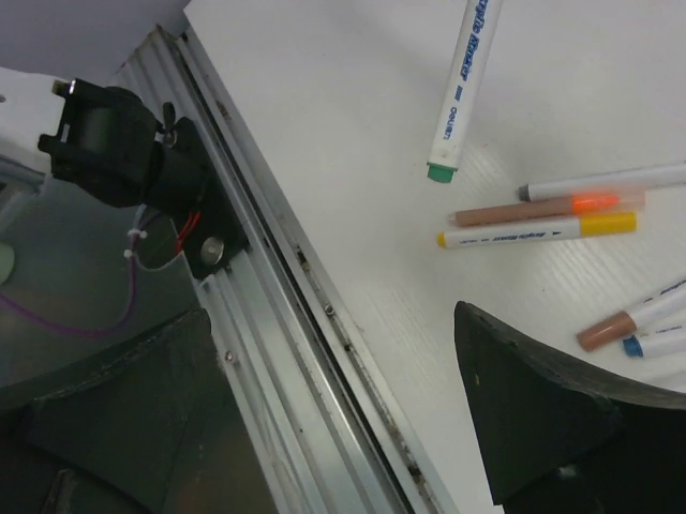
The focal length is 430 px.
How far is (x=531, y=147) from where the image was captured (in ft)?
0.967

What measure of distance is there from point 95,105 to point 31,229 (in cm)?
38.8

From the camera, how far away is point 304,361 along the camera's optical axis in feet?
1.126

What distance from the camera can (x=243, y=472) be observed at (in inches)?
13.59

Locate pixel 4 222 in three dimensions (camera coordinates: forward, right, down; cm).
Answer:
(64.3, -52.3, -5.8)

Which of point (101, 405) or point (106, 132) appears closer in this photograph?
point (101, 405)

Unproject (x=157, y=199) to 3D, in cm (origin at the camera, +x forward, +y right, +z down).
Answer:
(40.1, -17.9, -5.7)

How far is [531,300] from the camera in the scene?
0.893 ft

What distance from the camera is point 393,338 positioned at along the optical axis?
31.1cm

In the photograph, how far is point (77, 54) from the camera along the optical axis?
0.568 meters

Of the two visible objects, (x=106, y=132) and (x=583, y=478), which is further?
(x=106, y=132)

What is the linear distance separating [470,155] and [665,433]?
0.287 m

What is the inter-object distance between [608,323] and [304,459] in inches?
9.10

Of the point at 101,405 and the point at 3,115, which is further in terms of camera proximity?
the point at 3,115

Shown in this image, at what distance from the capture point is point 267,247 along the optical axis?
388 millimetres

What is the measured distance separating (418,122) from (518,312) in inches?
6.66

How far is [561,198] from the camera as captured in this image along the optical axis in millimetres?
277

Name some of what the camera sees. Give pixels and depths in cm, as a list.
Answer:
- orange-marked pen (536, 207): 28.0 cm
- yellow cap (607, 222): 25.9 cm
- metal rail (300, 277): 36.3 cm
